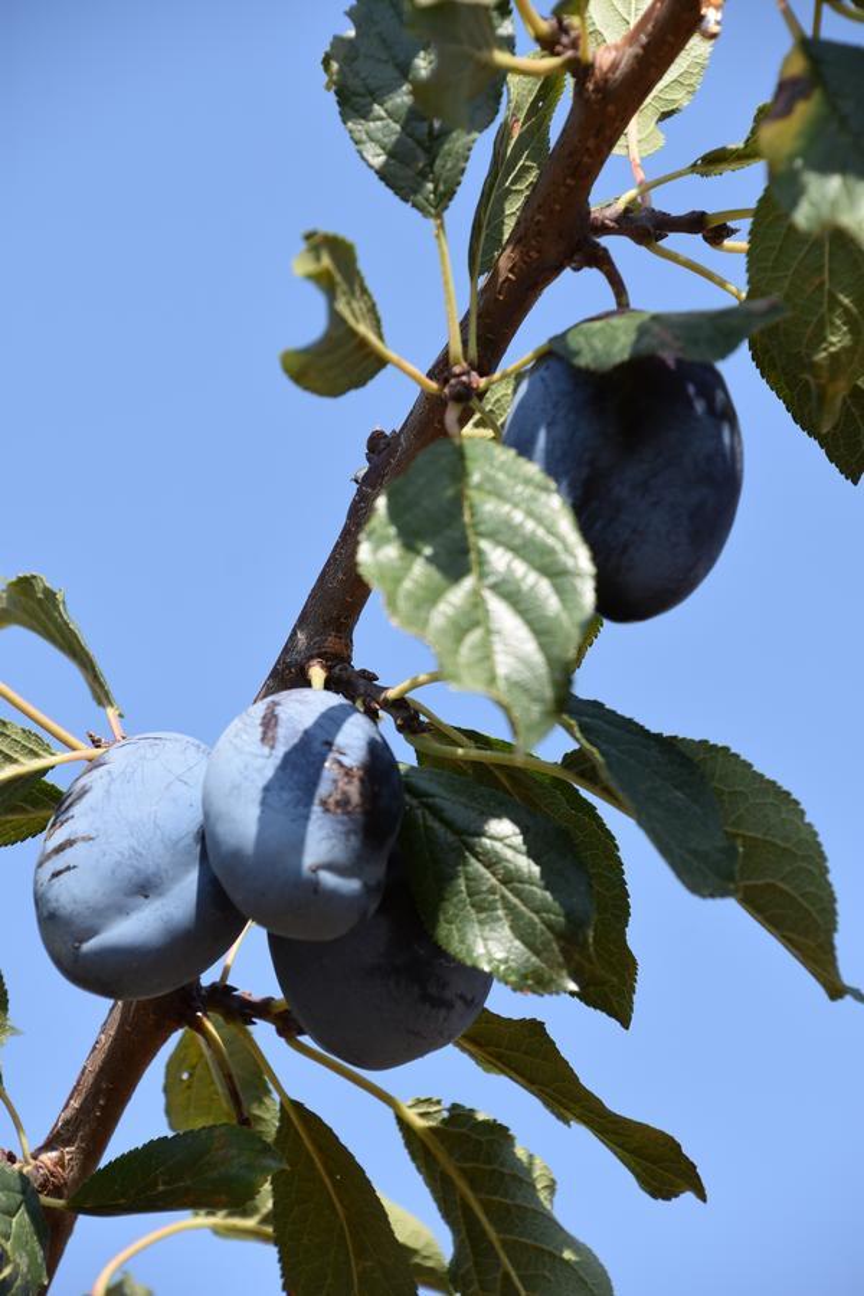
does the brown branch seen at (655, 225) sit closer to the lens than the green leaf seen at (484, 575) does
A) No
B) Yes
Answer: A
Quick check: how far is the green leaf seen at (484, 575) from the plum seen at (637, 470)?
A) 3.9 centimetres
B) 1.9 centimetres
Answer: A
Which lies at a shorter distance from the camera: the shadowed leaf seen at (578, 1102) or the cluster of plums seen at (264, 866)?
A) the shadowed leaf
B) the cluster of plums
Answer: B
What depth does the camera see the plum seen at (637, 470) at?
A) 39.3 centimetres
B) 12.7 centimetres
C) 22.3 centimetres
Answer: A
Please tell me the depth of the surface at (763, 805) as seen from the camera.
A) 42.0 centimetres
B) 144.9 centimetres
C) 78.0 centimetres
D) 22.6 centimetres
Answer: A
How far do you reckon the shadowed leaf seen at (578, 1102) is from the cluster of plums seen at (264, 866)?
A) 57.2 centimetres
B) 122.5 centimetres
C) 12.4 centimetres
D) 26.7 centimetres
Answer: C
